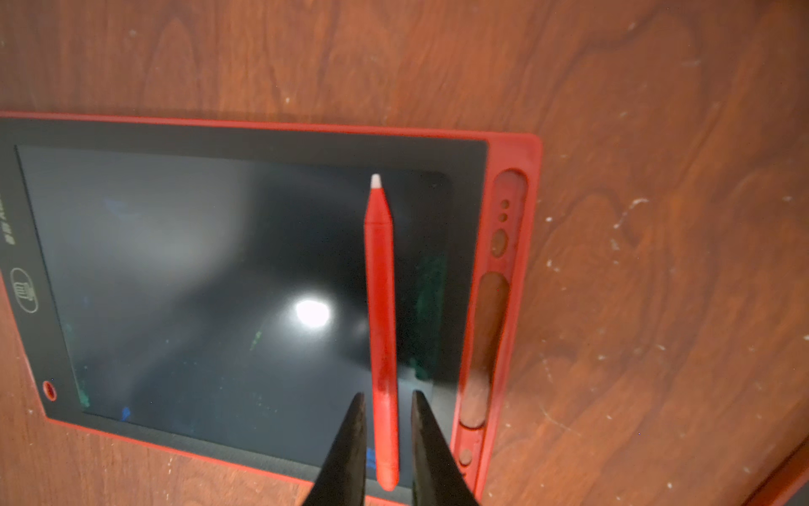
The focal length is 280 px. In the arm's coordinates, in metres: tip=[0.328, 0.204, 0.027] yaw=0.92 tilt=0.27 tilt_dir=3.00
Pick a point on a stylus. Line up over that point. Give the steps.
Stylus: at (380, 307)
Where the gripper would land: (397, 402)
Gap right in the picture ≈ -0.005 m
Gap up in the picture ≈ 0.035 m
Picture right, in the arm's axes = (cos(yaw), sin(yaw)) = (cos(0.92), sin(0.92)) = (0.606, 0.796)
Picture up, in the arm's axes = (-sin(yaw), cos(yaw)) = (-0.796, 0.606)
Move = gap right × picture right + gap up × picture up = -0.005 × (0.606, 0.796) + 0.035 × (-0.796, 0.606) = (-0.031, 0.017) m
Target = tip + move = (0.328, 0.204) + (-0.031, 0.017) = (0.297, 0.221) m
Distance to move = √((-0.031)² + 0.017²) = 0.035 m
Lined up before the move (within 0.02 m)? 0.035 ≥ 0.02, so no
